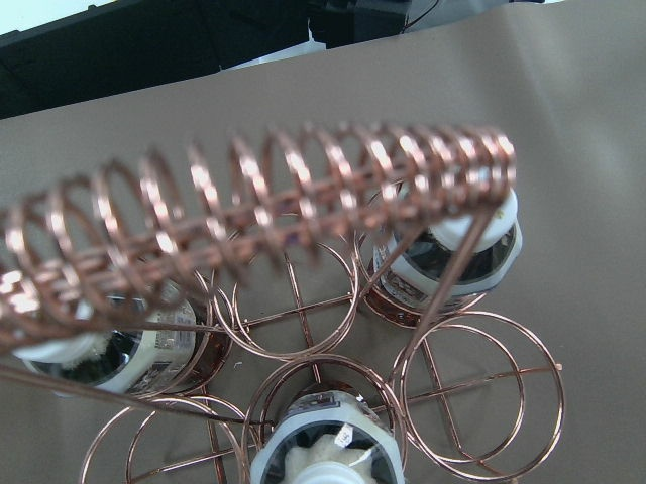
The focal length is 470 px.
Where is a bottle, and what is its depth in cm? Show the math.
Location: (328, 439)
Edge pixels: (271, 437), (393, 437)
Span in the image = 393 − 271 = 122 px
Actual span ≈ 5.1 cm
Depth = focal length × actual span ÷ span in the image = 470 × 5.1 ÷ 122 = 19.6 cm
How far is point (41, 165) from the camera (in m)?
0.425
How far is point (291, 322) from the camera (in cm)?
38.0
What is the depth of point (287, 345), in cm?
37.3
